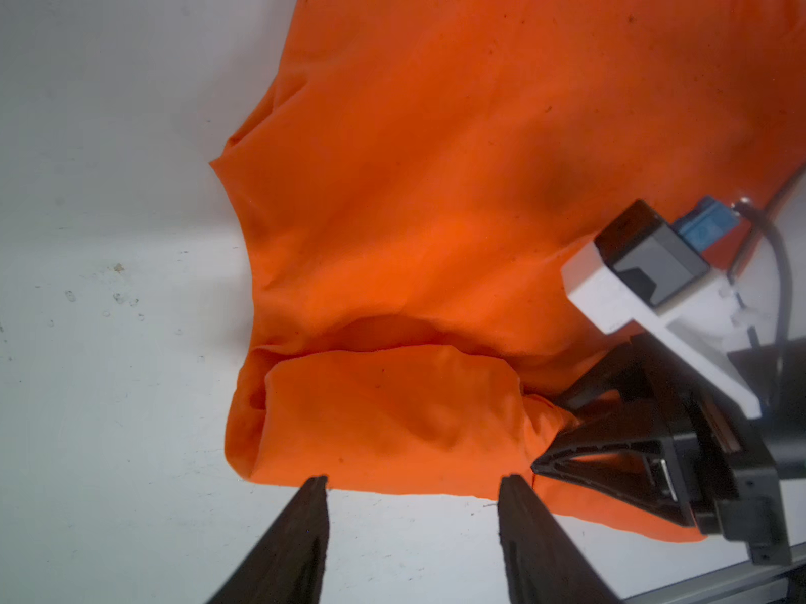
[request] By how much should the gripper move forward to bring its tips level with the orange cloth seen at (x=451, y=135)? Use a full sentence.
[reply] To be level with the orange cloth seen at (x=451, y=135), the gripper must still advance 13.7 cm.
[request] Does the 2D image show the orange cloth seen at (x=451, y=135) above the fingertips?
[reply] Yes.
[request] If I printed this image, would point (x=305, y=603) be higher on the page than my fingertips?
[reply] No.
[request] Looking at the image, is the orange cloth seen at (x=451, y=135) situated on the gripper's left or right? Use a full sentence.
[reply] From the hand's current position, the orange cloth seen at (x=451, y=135) is to the right.
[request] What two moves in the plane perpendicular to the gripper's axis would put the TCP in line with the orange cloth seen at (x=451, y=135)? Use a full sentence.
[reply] In the tool frame, pointing the fingers straight at the orange cloth seen at (x=451, y=135) calls for a shift of 1.8 cm right and 7.9 cm up.
